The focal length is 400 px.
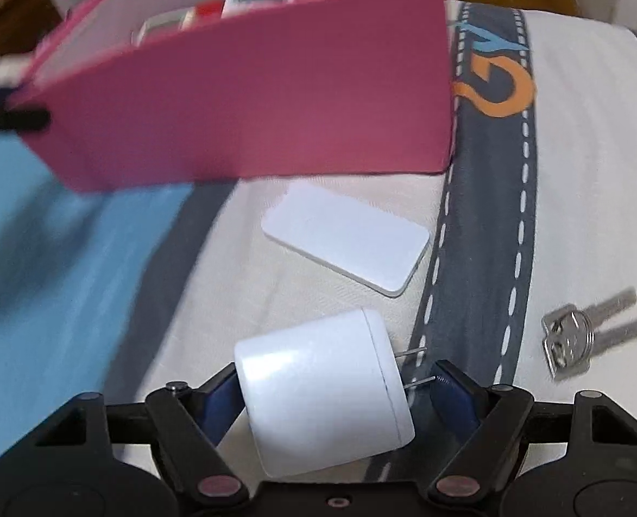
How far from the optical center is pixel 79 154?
0.234m

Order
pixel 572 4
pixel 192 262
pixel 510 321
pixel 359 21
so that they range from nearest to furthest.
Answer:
pixel 359 21 < pixel 510 321 < pixel 192 262 < pixel 572 4

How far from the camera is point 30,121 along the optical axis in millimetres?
190

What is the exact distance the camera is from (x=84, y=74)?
0.171 metres

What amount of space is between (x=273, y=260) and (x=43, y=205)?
0.244 metres

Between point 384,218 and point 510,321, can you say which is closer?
point 510,321

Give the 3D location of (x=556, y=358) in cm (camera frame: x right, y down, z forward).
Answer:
(10.8, 4.4, 15.6)

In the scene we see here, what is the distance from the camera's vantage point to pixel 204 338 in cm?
20.0

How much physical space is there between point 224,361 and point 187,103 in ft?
0.429

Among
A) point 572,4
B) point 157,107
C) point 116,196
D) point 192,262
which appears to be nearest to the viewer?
point 157,107

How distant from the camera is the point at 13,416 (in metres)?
0.203

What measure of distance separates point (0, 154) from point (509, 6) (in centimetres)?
142.4

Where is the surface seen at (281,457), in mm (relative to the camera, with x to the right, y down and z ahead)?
(-12, 62, 116)

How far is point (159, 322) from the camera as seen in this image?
211mm

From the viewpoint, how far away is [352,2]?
13.0 centimetres

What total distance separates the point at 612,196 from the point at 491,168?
0.076 meters

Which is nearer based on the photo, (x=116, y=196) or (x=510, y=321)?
(x=510, y=321)

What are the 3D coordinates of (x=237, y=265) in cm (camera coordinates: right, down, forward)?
(-4.4, 0.4, 21.6)

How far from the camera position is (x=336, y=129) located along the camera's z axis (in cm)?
19.3

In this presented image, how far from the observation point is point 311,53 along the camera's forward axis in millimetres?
154

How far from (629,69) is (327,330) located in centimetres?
33.2

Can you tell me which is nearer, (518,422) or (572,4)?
(518,422)

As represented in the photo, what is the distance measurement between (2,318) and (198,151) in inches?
8.44
